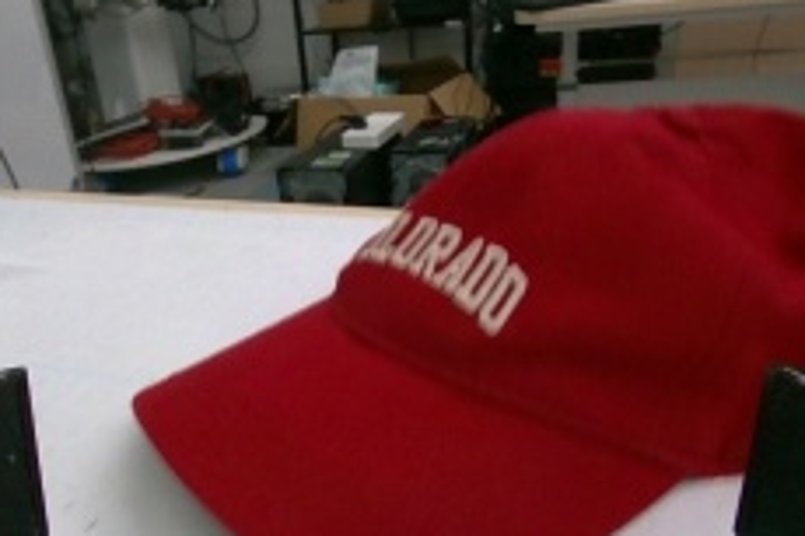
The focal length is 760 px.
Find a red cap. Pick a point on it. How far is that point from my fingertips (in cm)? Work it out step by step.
Where the fingertips would meet: at (367, 425), depth ≈ 11.2 cm
Red cap: at (439, 429), depth ≈ 21.6 cm
Ahead = object depth - fingertip depth = 21.6 - 11.2 = 10.4 cm
Right of the fingertips ≈ 2.9 cm
Down from the fingertips ≈ 0.9 cm
Total distance = √(ahead² + right² + down²) = √(10.4² + 2.9² + 0.9²) = 10.8 cm
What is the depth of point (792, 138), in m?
0.270
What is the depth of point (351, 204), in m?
1.726
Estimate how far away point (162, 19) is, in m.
3.339
